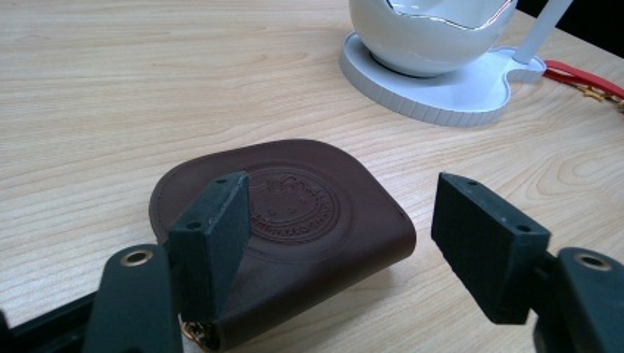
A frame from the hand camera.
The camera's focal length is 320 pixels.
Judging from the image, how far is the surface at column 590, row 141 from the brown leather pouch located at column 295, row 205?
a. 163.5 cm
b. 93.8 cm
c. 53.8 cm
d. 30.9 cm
d
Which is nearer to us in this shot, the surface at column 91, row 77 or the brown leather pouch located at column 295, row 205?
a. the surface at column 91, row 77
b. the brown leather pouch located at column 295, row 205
b
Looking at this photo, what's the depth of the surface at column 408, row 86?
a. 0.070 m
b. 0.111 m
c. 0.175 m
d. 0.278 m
d
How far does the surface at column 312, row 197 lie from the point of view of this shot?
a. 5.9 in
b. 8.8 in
a
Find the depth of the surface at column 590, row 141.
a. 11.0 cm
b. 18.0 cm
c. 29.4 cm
c
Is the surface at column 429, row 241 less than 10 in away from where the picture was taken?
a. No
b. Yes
b
